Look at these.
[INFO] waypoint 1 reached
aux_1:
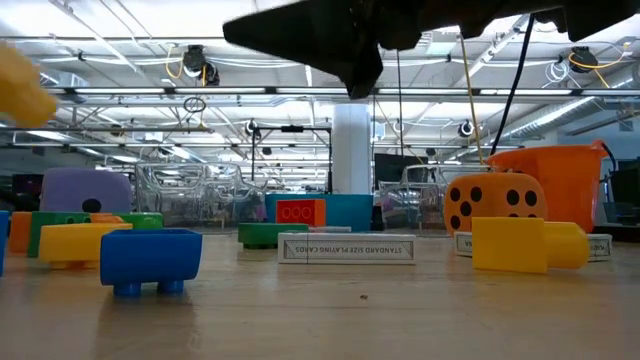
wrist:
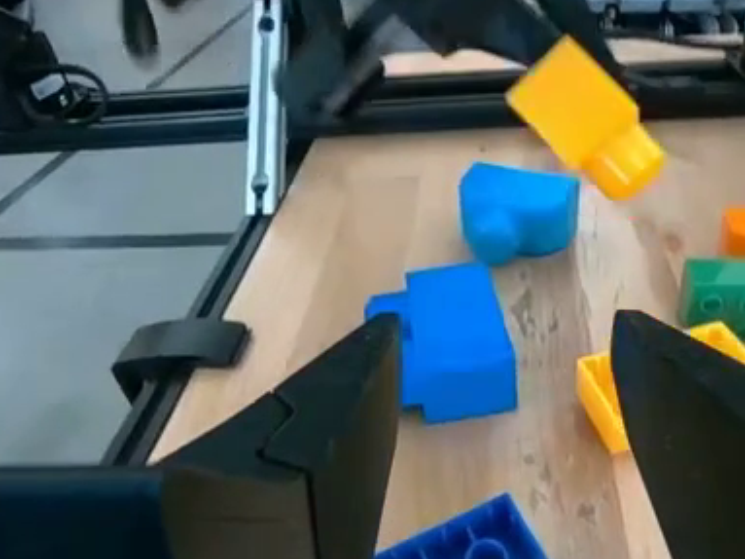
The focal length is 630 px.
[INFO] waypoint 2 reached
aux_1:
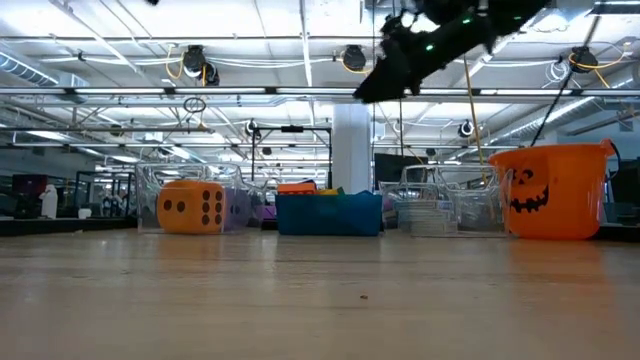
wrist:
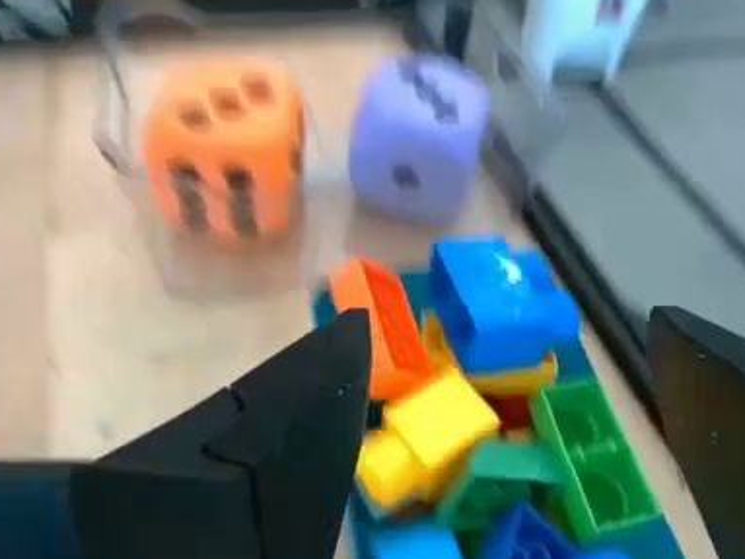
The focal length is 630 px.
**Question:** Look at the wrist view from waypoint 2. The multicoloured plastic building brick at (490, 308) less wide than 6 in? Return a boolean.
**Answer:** true

